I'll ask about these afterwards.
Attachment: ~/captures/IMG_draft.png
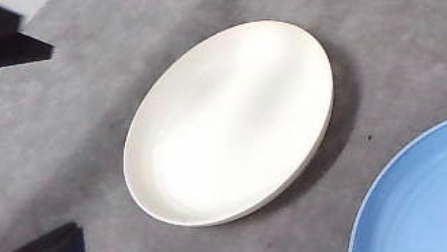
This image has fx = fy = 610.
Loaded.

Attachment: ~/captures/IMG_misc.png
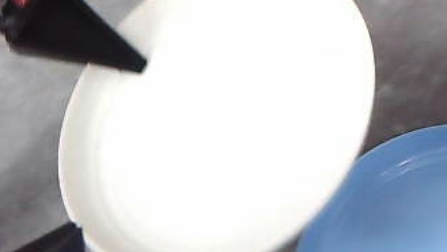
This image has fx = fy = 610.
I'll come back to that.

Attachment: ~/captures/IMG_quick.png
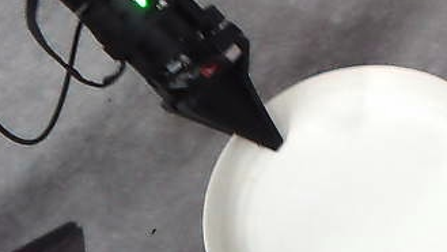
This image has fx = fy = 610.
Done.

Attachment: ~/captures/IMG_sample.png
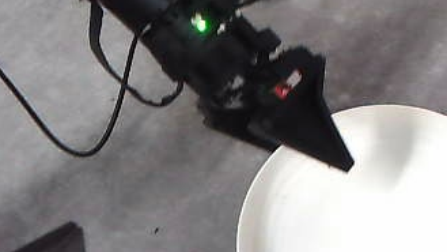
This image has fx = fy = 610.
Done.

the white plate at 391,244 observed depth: 43.6 centimeters
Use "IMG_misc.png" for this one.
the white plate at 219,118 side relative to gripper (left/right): left
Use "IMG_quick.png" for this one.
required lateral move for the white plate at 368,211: right
